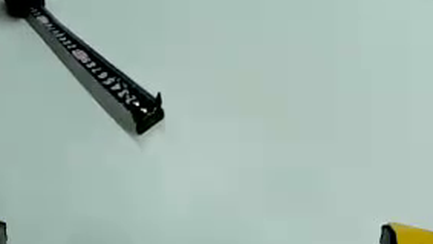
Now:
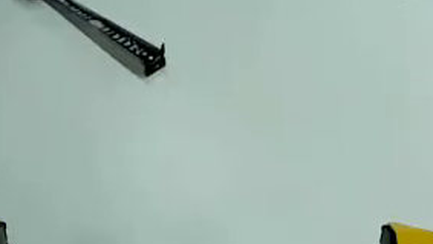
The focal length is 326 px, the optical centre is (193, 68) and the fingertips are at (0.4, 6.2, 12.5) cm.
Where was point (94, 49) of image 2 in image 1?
[77, 87]
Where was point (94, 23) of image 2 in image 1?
[77, 55]
